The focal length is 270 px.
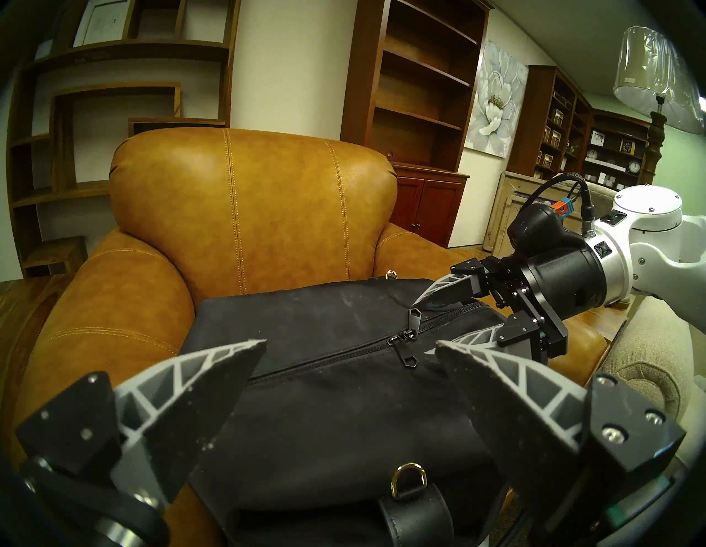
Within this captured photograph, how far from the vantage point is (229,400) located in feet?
0.278

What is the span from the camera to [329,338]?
0.795 ft

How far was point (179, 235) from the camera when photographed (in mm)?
558

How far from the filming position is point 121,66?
96.8 cm

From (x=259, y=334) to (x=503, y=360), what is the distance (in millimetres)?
203

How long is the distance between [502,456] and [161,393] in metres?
0.098

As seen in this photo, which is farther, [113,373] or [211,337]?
[113,373]

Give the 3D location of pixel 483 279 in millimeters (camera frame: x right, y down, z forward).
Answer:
(146, 8, 289)

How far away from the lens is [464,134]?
1.850m

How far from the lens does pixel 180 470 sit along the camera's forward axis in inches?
2.42

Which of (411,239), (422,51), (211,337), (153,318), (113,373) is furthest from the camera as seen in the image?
(422,51)

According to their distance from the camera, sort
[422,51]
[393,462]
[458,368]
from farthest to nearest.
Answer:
[422,51] → [393,462] → [458,368]

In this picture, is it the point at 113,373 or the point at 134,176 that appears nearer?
the point at 113,373

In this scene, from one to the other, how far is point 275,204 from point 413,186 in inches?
49.80

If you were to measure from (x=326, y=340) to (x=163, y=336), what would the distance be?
0.290m

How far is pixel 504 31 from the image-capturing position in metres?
1.904

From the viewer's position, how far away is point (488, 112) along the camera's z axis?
2211 millimetres

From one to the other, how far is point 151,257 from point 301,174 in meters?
0.400

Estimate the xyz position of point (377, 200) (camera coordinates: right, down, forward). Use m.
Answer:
(0.081, -0.222, 0.823)

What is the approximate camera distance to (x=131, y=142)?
53.6 centimetres

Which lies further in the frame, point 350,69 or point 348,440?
point 350,69

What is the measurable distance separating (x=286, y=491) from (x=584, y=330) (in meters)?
0.655

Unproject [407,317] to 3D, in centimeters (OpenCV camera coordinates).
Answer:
(6.0, 4.8, 28.5)
